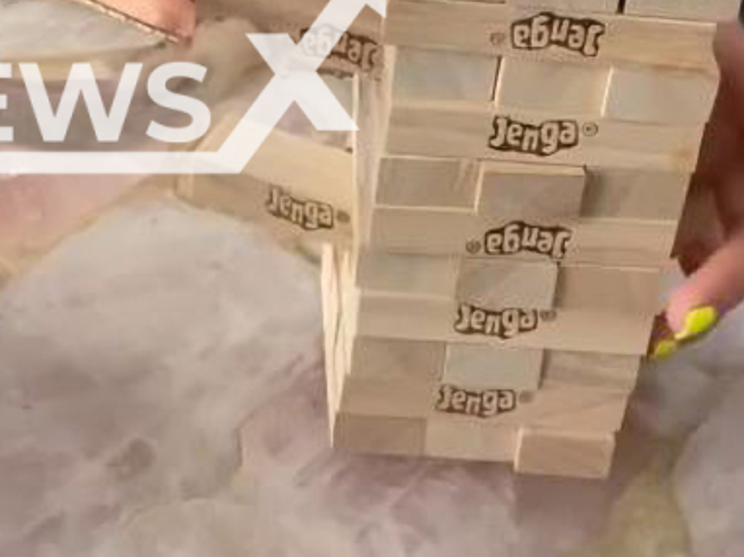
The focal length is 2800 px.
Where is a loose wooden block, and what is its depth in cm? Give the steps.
Pixel: (550, 36)
Edges: (386, 24), (709, 47)
Span in pixels = √((709 − 386)² + (47 − 24)²) = 324 px
Actual span ≈ 7.4 cm
Distance = focal length × actual span ÷ span in pixels = 2800 × 7.4 ÷ 324 = 64.0 cm
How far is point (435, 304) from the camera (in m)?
0.697
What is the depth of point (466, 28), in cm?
64.0
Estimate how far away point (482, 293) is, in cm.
69.4
